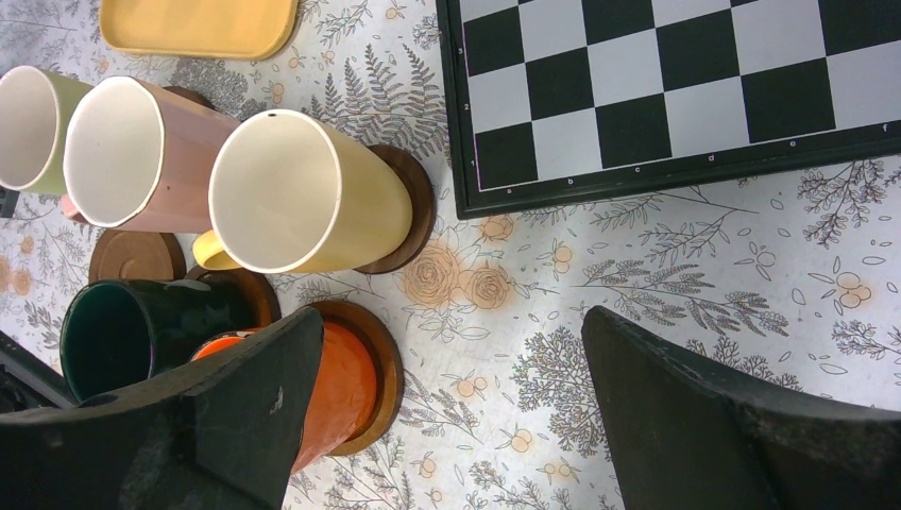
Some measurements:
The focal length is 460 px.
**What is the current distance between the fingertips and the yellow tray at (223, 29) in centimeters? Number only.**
36.5

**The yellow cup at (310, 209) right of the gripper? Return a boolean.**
False

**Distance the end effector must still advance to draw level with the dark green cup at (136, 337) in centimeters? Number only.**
8.8

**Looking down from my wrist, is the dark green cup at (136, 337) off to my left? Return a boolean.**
True

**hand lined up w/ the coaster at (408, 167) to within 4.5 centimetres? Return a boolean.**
False

